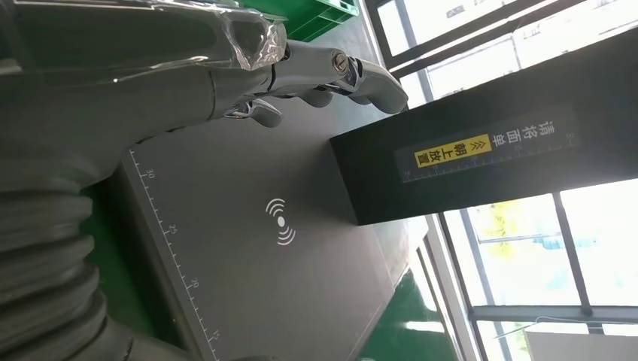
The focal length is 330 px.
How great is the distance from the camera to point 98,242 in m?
0.228

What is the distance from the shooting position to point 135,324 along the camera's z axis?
0.238 meters

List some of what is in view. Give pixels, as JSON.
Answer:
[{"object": "yellow label", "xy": [455, 150]}]

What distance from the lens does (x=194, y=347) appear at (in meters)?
0.250
